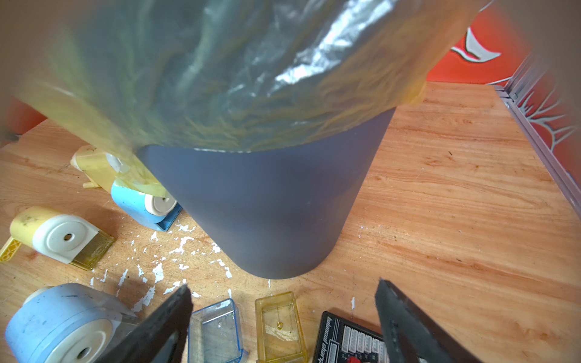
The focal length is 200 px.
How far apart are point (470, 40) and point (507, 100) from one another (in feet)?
0.522

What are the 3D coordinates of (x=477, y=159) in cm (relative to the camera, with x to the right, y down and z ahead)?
(34.2, -2.9, 35.8)

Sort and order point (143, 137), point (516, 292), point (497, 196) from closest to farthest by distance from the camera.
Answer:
point (143, 137)
point (516, 292)
point (497, 196)

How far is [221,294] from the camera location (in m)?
0.257

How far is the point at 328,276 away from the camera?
26.0cm

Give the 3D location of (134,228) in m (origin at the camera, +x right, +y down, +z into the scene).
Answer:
(-0.237, 0.076, 0.322)

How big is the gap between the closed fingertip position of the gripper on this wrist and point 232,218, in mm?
60

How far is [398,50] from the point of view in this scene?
67 mm

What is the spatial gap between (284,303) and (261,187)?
7.52 inches

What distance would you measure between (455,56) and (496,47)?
7.6cm

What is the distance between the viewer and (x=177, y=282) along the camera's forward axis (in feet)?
0.882

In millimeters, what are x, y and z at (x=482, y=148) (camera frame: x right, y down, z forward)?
(367, -50, 374)

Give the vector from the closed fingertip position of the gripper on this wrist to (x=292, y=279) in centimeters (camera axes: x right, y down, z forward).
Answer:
(1.0, 7.2, 16.7)

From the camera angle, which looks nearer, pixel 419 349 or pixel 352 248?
pixel 419 349

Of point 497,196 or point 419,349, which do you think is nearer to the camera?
point 419,349

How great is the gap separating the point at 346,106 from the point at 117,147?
0.110 meters

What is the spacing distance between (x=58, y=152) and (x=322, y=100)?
2.117 ft

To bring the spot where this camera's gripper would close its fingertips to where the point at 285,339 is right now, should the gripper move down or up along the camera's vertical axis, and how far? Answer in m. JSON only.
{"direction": "down", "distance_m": 0.117}

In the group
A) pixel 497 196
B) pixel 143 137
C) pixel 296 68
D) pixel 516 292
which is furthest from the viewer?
pixel 497 196

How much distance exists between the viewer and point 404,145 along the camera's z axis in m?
0.392

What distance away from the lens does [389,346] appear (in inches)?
3.42

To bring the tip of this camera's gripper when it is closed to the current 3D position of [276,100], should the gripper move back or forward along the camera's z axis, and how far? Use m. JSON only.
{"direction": "back", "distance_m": 0.028}

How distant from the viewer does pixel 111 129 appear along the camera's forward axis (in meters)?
0.089

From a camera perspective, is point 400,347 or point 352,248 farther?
point 352,248

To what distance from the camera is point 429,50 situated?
7.5 centimetres

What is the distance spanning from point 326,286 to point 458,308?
14.8 centimetres

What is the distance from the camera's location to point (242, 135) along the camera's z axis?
0.258 feet
